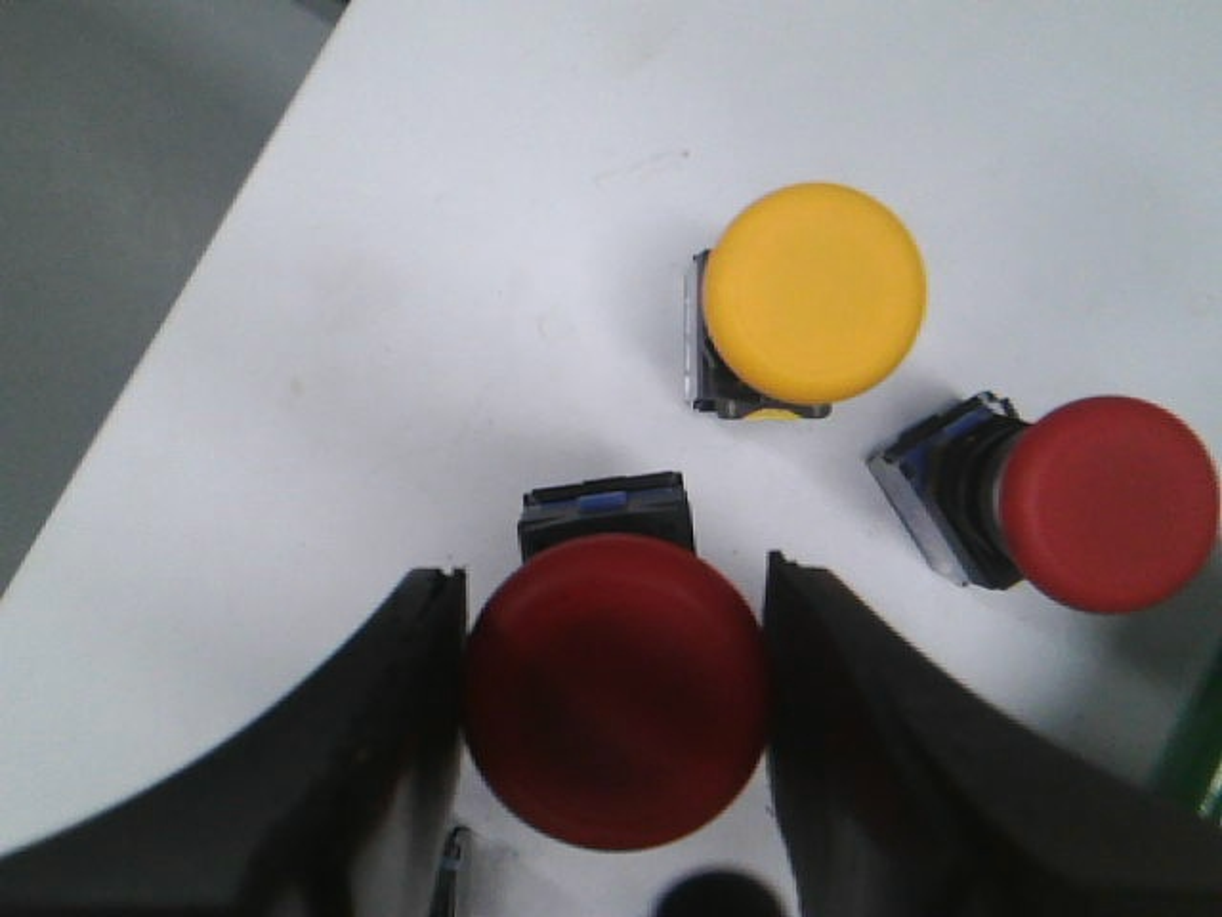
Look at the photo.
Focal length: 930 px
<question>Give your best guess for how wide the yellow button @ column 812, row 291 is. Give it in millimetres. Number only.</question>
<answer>38</answer>
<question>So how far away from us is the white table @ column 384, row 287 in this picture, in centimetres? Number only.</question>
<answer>23.1</answer>
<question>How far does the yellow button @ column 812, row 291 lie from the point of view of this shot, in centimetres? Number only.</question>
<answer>15.9</answer>
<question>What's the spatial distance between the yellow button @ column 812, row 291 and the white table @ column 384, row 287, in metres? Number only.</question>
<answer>0.116</answer>
